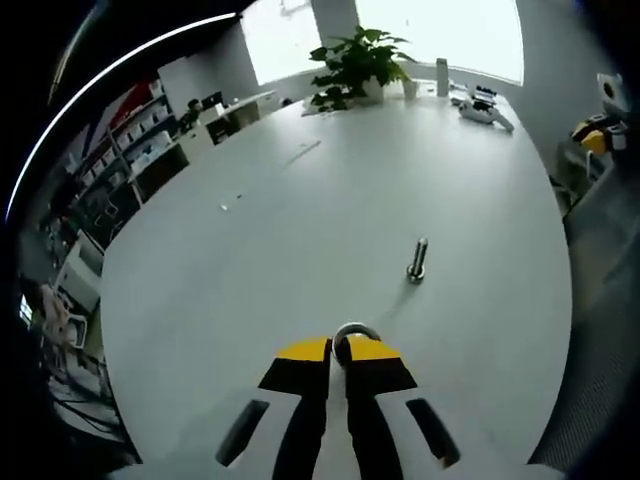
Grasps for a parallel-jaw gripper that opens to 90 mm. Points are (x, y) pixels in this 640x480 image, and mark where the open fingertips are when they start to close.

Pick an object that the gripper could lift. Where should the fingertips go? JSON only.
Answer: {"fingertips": [[393, 271], [440, 252]]}

